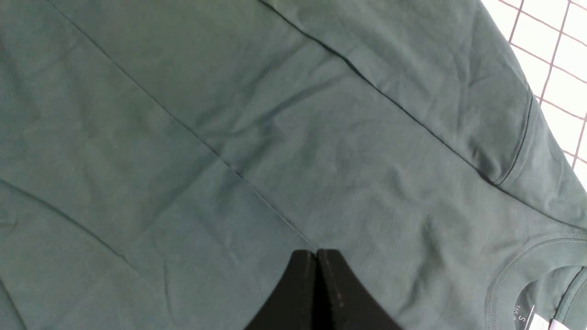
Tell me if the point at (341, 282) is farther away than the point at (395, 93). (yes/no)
No

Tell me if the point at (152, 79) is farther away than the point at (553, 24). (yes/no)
No

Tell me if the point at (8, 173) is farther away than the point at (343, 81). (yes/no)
No

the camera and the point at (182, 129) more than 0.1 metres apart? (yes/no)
Yes

